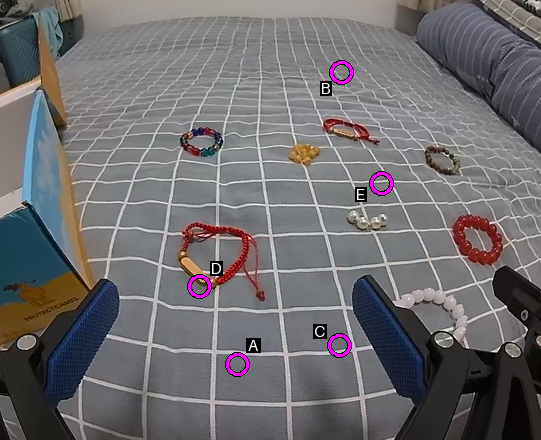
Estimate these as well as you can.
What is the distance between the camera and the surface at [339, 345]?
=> 19.1 cm.
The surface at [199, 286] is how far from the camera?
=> 22.2 cm.
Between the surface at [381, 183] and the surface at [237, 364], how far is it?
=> 24.9 cm.
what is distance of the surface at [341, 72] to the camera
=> 66.9 cm.
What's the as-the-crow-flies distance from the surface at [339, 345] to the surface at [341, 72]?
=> 68.7 cm.
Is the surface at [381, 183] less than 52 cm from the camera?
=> Yes.
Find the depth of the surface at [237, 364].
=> 17.9 cm.
